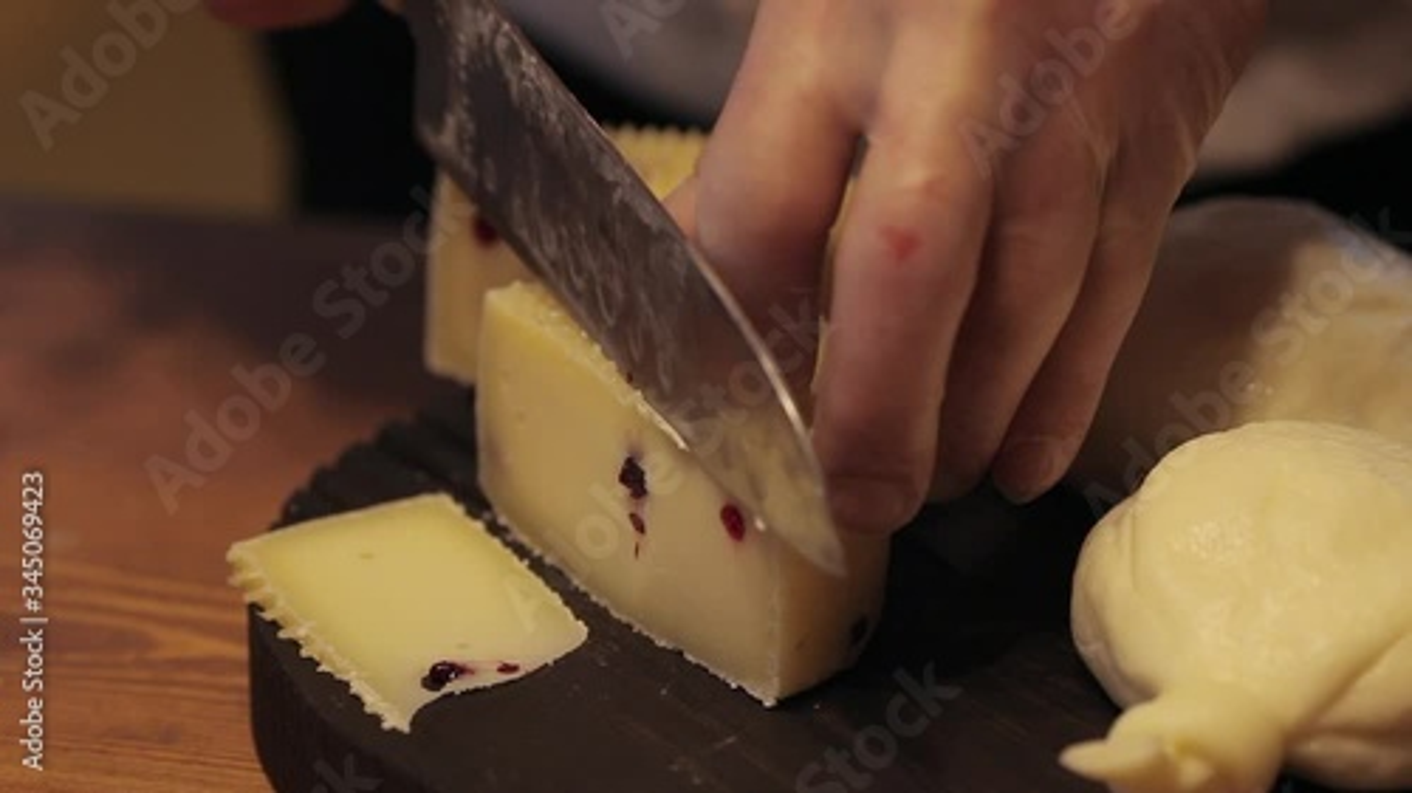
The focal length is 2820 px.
Operator: Estimate the distance from the camera to the block of cheese at (650, 512). Answer in a sentence.
Robot: By my estimate, the block of cheese at (650, 512) is 448 mm from the camera.
